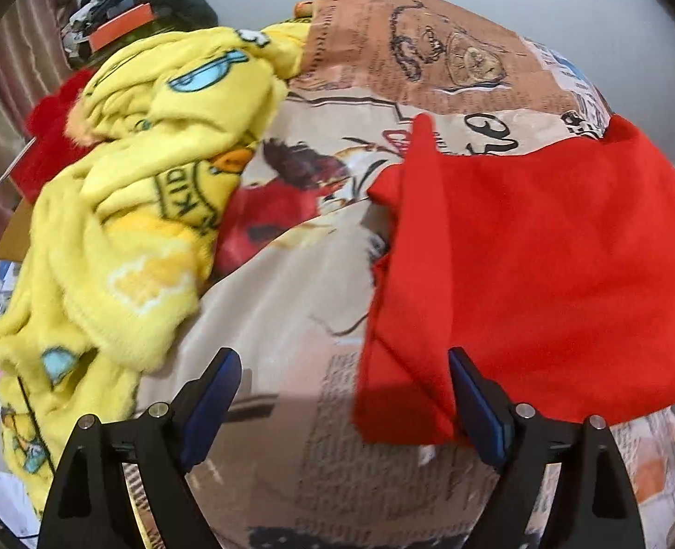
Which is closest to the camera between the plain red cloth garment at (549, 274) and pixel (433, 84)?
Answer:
plain red cloth garment at (549, 274)
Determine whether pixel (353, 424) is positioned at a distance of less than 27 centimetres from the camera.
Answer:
yes
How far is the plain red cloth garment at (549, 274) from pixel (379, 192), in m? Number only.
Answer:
0.110
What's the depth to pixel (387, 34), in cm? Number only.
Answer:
27.2
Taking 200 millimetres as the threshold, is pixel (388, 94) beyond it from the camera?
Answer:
yes
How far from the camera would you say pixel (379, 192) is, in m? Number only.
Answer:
0.164
